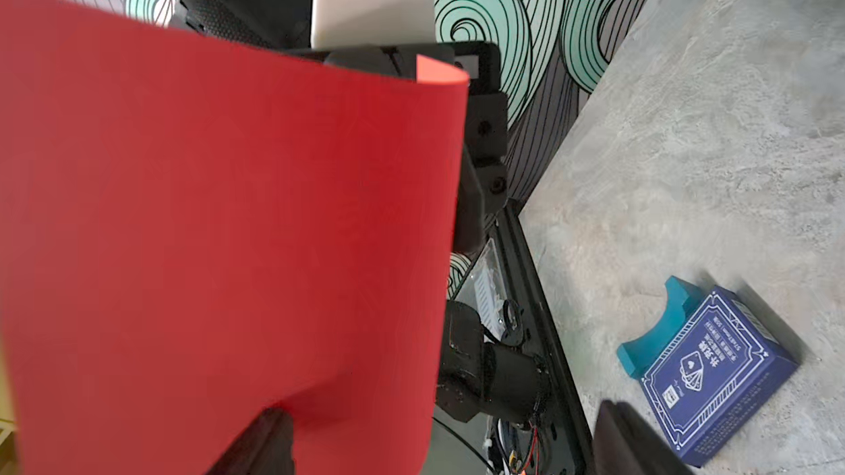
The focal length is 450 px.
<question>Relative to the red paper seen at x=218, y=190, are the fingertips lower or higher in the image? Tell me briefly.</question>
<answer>In the image, the fingertips appear lower than the red paper seen at x=218, y=190.</answer>
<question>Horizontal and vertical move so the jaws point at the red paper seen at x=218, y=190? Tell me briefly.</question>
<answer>It needs 3.7 centimeters left and 5.1 centimeters up.</answer>
